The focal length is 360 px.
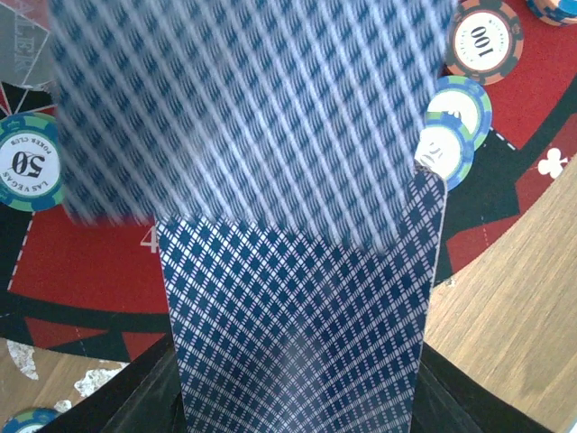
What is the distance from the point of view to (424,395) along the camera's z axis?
68 mm

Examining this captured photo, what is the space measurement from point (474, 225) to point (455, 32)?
9.3 cm

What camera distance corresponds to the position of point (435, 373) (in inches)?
2.58

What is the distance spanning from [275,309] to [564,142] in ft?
0.607

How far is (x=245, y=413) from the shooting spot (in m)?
0.082

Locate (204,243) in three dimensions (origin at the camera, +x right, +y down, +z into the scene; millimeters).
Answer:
(-16, 4, 69)

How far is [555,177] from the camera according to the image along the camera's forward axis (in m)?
0.178

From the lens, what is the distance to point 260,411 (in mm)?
82

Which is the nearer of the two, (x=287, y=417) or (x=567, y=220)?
(x=287, y=417)

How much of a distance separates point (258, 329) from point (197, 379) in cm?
1.8

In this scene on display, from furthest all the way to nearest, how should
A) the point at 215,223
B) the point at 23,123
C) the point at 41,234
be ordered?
the point at 41,234 → the point at 23,123 → the point at 215,223

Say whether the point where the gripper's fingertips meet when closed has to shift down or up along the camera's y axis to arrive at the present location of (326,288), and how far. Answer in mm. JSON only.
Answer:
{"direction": "up", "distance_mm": 21}

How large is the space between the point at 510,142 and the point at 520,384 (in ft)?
0.427

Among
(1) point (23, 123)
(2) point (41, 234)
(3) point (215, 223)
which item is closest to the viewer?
(3) point (215, 223)

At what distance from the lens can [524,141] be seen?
0.175 metres

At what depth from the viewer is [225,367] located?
79 mm

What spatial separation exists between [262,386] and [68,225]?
13.7 centimetres

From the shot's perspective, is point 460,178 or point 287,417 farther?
point 460,178

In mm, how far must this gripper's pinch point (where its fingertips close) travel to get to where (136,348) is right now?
114

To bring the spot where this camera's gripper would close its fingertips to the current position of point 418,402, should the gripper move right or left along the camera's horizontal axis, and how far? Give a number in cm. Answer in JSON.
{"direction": "right", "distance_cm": 2.6}

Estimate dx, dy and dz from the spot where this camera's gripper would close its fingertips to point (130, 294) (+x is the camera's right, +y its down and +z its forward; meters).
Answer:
(-0.078, 0.002, 0.077)

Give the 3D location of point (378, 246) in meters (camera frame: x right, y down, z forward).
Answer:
(0.016, 0.005, 0.062)

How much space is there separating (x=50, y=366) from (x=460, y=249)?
0.216 metres

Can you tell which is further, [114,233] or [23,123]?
[114,233]

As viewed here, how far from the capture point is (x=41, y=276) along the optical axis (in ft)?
0.556

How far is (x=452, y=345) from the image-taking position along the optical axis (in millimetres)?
187

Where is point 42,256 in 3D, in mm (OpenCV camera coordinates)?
(-118, 18, 169)
